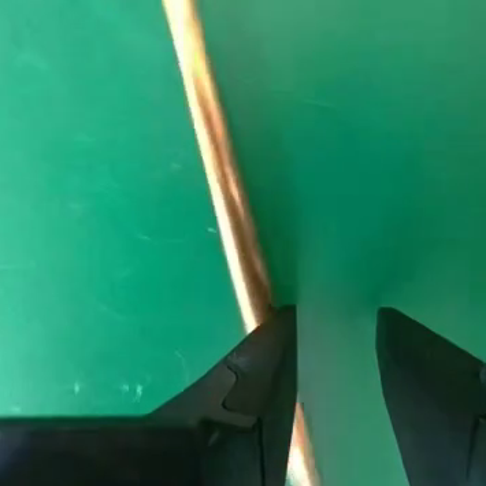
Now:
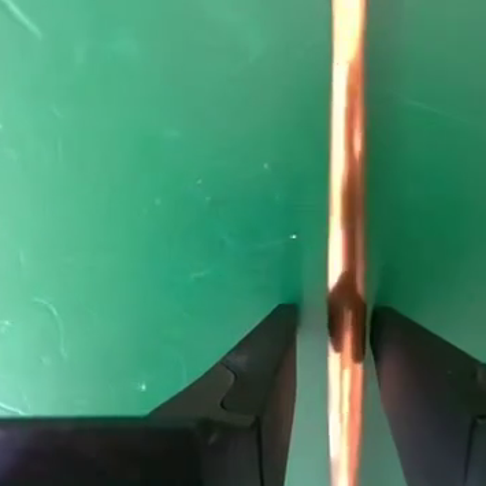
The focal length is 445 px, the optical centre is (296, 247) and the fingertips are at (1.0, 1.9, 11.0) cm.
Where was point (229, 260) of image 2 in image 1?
[149, 258]
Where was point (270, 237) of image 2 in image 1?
[188, 232]
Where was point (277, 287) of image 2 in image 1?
[204, 281]
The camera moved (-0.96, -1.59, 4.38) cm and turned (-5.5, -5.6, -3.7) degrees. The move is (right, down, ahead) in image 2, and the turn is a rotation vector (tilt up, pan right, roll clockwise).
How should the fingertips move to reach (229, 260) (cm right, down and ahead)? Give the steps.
Match in image 1: (149, 258)
Lens distortion: small
Corrected for the turn = (149, 258) rotated by (5.5, 5.6, 3.7) degrees = (196, 208)
Disparity in y = 208 - 260 = -52 px
Pixels from centre = 208 - 247 = -39 px
Depth = (focal length * move down - pixels from centre * move ahead) / disparity = (445 * (-1.59) - (-39) * 4.38) / (-52) = (-707.55 - (-170.82)) / (-52) = -536.73 / (-52) = 10.3 cm
Right of the camera = (x - centre x) * depth / focal length = (229 - 296) * 10.3 / 445 = -1.6 cm
Down from the camera = (y - centre y) * depth / focal length = (260 - 247) * 10.3 / 445 = 0.3 cm
From the fingertips = (right, down, depth) - fingertips = (-1.6, 0.3, 10.3) - (1.0, 1.9, 11.0) = (-2.6, -1.6, -0.7) cm
If I closed now, would that point be between the fingertips? maybe
